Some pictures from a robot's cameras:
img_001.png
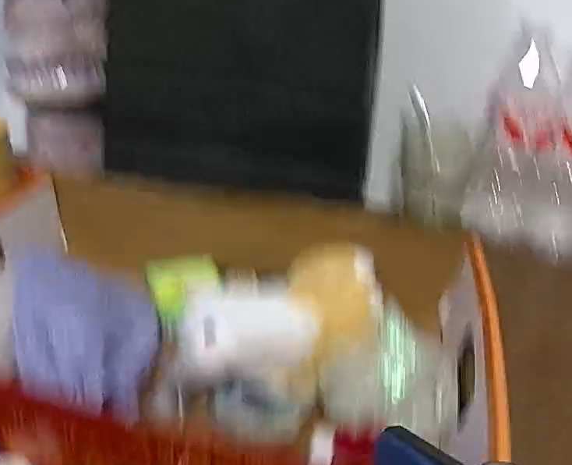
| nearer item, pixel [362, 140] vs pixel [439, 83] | pixel [362, 140] |
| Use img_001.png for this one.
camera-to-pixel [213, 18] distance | 19.5 inches |
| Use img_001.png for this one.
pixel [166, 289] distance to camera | 15.3 inches |
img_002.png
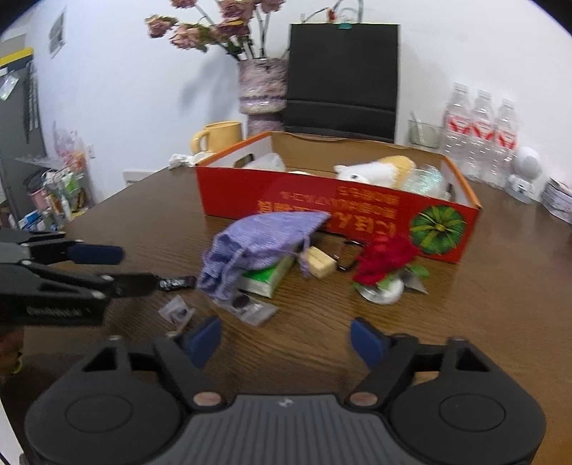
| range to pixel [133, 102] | 34.5 inches |
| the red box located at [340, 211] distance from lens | 10.7 inches |
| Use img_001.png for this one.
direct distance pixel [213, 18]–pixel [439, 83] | 9.4 inches |
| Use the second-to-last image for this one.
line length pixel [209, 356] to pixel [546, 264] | 15.3 inches |
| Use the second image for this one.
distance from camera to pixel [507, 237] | 11.9 inches |
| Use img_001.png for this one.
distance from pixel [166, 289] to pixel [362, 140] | 8.6 inches |
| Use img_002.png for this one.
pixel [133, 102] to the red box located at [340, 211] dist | 44.9 inches |
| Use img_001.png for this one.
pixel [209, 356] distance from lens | 11.8 inches |
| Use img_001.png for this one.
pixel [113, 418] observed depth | 8.2 inches |
